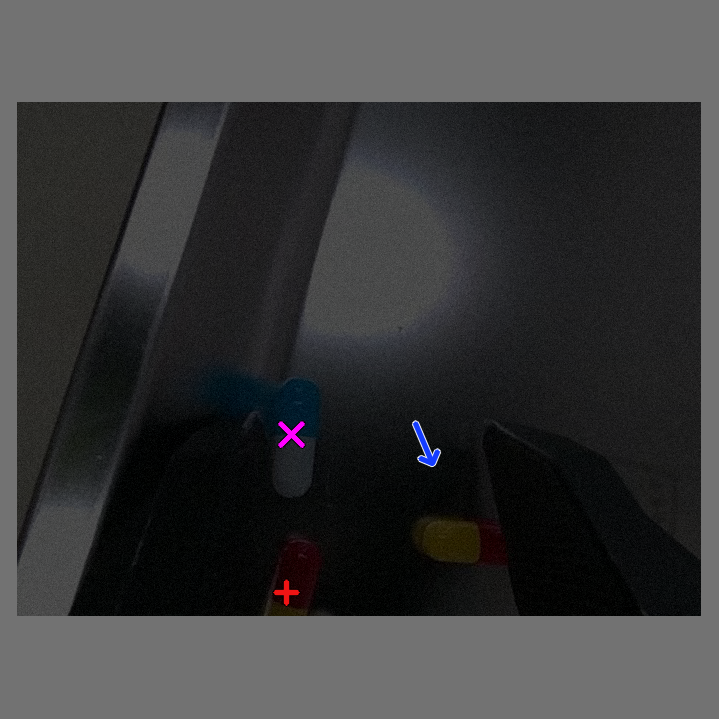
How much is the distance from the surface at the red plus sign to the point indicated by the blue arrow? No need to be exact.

37mm

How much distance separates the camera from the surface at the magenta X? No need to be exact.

100mm

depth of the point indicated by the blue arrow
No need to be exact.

111mm

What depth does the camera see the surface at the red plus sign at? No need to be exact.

94mm

